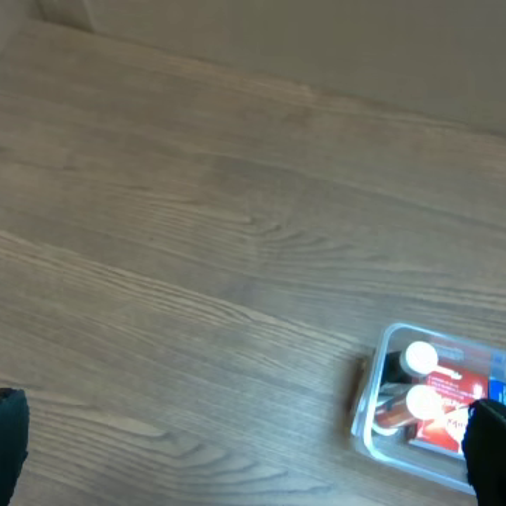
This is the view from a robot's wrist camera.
Estimate the left/right move needed to align the gripper with the white cap at (419, 357). Round it. Write numbers in words. Answer: Right: sixteen centimetres.
Along the approach direction, how far is the white cap at (419, 357) past the fingertips? Round it. Write numbers in words. Answer: Twenty-seven centimetres.
